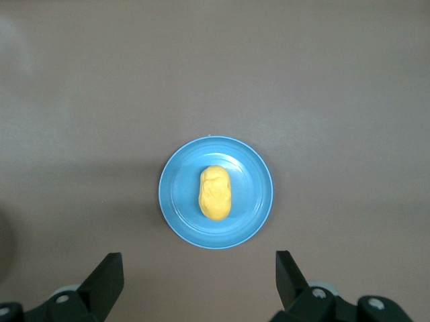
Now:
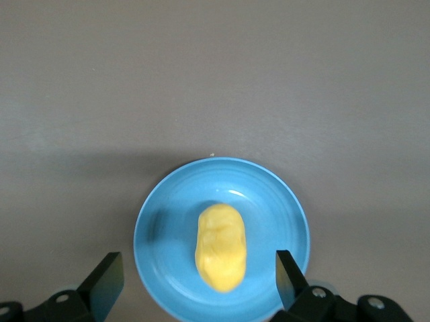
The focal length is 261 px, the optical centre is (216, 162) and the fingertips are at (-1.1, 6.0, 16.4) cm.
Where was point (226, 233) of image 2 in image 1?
[218, 181]
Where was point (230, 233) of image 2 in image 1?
[220, 181]
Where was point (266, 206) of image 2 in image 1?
[245, 169]
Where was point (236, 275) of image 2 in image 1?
[224, 208]
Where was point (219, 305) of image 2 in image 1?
[214, 232]
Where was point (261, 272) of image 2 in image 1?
[242, 213]
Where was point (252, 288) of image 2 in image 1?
[237, 224]
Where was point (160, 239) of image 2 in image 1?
[175, 193]
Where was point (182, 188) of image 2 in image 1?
[189, 157]
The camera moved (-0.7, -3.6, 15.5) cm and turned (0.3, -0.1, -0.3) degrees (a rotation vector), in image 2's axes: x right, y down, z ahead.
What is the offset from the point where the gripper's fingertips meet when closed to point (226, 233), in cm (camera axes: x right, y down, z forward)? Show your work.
In image 1: (218, 181)
Lens distortion: small
Without the rotation = (218, 181) rotated by (-0.3, 0.1, 0.3) degrees = (218, 182)
Parallax in y = 182 - 233 = -51 px
Pixels from centre = 182 - 162 = 20 px
Depth = (focal length * move down - pixels from centre * move ahead) / parallax = (261 * (-3.6) - 20 * 15.5) / (-51) = (-939.6 - 310) / (-51) = -1249.6 / (-51) = 24.5 cm
Right of the camera = (x - centre x) * depth / focal length = (226 - 216) * 24.5 / 261 = 0.9 cm
Down from the camera = (y - centre y) * depth / focal length = (233 - 162) * 24.5 / 261 = 6.7 cm
From the fingertips = (right, down, depth) - fingertips = (0.9, 6.7, 24.5) - (-1.1, 6.0, 16.4) = (2.0, 0.7, 8.1) cm
Would closing now pinch that exact spot? no
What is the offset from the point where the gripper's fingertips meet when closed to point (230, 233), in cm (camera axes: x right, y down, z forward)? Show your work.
In image 1: (220, 181)
Lens distortion: small
Without the rotation = (220, 181) rotated by (-0.3, 0.1, 0.3) degrees = (220, 182)
Parallax in y = 182 - 233 = -51 px
Pixels from centre = 182 - 162 = 20 px
Depth = (focal length * move down - pixels from centre * move ahead) / parallax = (261 * (-3.6) - 20 * 15.5) / (-51) = (-939.6 - 310) / (-51) = -1249.6 / (-51) = 24.5 cm
Right of the camera = (x - centre x) * depth / focal length = (230 - 216) * 24.5 / 261 = 1.3 cm
Down from the camera = (y - centre y) * depth / focal length = (233 - 162) * 24.5 / 261 = 6.7 cm
From the fingertips = (right, down, depth) - fingertips = (1.3, 6.7, 24.5) - (-1.1, 6.0, 16.4) = (2.4, 0.7, 8.1) cm
Would closing now pinch that exact spot? no
